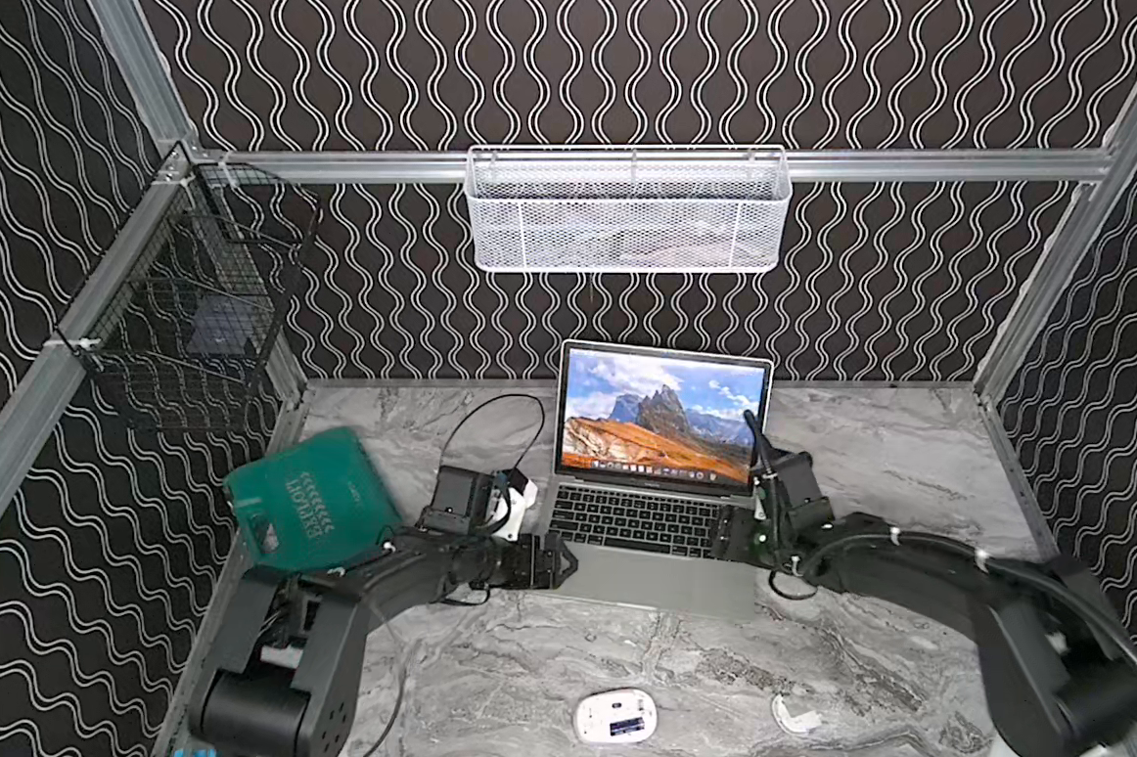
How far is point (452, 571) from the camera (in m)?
0.719
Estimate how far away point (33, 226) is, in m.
0.706
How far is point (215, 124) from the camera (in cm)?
92.8
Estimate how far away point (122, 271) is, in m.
0.787
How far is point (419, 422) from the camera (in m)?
1.181
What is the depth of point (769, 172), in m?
0.943
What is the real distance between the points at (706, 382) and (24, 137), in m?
0.807
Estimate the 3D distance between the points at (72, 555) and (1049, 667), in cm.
88.9
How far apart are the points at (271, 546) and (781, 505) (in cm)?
68.0
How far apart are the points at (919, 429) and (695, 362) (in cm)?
41.5
